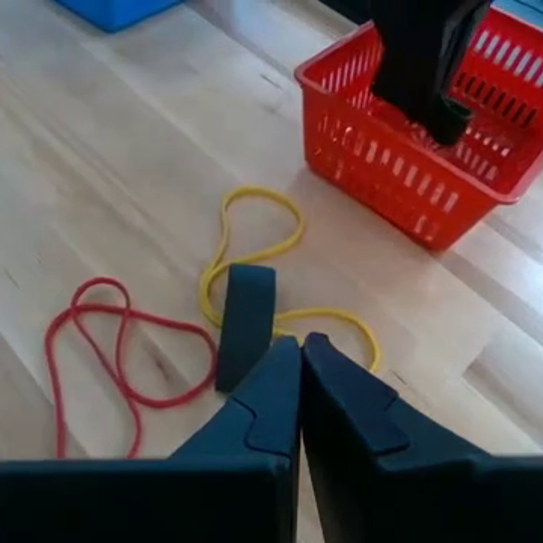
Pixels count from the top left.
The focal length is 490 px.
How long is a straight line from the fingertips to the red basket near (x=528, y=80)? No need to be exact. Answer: That's about 0.27 metres.
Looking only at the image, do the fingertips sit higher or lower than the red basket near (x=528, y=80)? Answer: In the image, the fingertips appear lower than the red basket near (x=528, y=80).
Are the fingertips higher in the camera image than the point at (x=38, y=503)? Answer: Yes.
